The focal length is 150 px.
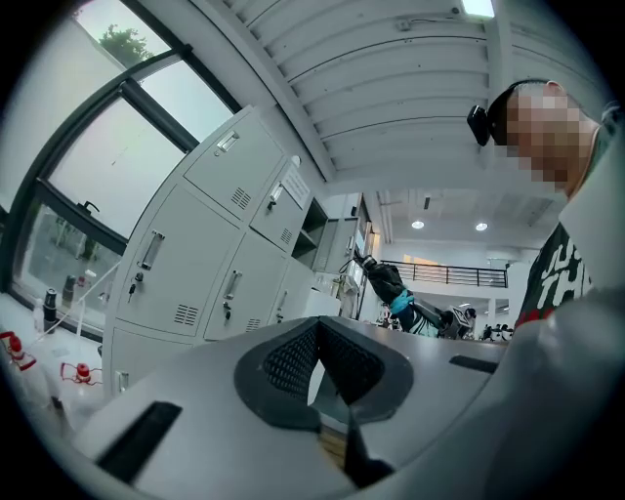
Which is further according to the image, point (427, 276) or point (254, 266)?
point (427, 276)

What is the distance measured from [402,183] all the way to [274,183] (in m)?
1.523

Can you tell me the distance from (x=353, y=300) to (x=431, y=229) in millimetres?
5368

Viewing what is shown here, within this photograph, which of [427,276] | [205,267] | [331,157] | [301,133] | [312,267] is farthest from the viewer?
[427,276]

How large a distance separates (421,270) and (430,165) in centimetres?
622.2

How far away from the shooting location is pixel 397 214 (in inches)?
215.45

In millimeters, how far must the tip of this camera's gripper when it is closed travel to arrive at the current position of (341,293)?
2676

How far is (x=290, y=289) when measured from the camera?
78.9 centimetres

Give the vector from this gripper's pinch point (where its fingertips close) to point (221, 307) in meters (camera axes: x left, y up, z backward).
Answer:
(0.344, -0.164, -0.355)

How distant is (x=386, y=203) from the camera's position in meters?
5.215

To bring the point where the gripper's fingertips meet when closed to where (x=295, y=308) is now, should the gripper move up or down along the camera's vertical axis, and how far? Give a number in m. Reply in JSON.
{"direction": "down", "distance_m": 0.307}

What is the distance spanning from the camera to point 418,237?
618.1 centimetres

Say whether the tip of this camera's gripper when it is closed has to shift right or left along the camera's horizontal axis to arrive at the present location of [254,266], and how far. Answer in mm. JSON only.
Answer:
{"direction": "left", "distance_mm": 254}

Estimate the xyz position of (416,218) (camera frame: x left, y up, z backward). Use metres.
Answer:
(-4.185, 1.193, -5.207)

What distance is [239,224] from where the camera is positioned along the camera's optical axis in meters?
0.523

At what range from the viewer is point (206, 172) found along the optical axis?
0.394m

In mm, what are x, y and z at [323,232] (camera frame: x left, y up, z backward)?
(-78, 110, -1092)

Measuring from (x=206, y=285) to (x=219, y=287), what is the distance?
4.8 centimetres

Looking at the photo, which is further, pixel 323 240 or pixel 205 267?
pixel 323 240

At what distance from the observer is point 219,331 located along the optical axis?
452 millimetres

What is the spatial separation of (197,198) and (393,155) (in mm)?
1935

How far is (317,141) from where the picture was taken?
4.996 feet

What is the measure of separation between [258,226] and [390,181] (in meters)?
1.606

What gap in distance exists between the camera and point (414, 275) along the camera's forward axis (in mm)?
5918

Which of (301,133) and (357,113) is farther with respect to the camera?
(301,133)

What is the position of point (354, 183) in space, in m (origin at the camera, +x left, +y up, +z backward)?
(-0.517, 0.820, -1.746)

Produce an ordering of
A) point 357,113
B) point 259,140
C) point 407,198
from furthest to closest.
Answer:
point 407,198 → point 357,113 → point 259,140
